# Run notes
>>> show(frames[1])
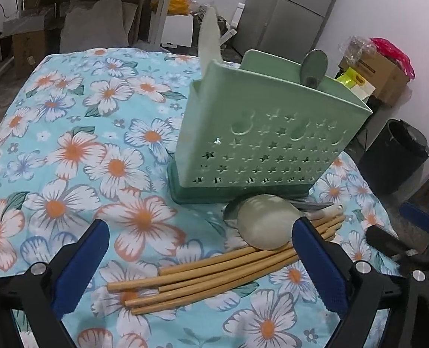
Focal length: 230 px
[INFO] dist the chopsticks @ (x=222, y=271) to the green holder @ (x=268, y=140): 0.12 metres
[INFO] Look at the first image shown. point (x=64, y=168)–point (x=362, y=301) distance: 0.23 metres
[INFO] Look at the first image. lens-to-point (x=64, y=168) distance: 0.19 metres
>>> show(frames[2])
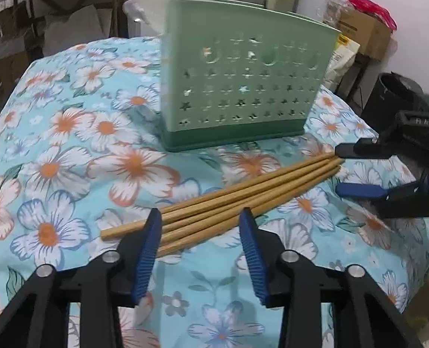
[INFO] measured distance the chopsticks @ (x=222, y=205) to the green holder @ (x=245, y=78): 0.11 metres
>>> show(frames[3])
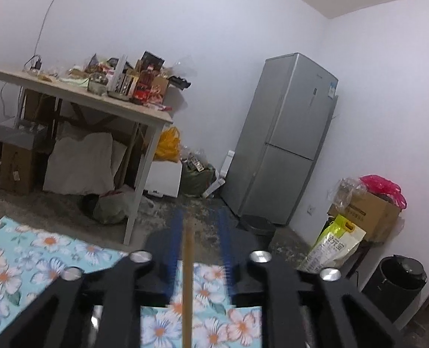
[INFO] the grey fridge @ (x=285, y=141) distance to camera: 1.97 metres
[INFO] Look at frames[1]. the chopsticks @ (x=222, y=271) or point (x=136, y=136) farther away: Point (x=136, y=136)
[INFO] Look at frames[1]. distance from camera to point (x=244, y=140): 0.18 metres
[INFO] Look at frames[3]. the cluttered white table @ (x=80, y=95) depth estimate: 0.88 metres
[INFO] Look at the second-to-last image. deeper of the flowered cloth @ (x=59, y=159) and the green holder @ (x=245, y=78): The green holder
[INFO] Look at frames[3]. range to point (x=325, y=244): 1.31 metres
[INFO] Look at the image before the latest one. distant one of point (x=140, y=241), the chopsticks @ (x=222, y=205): The chopsticks @ (x=222, y=205)
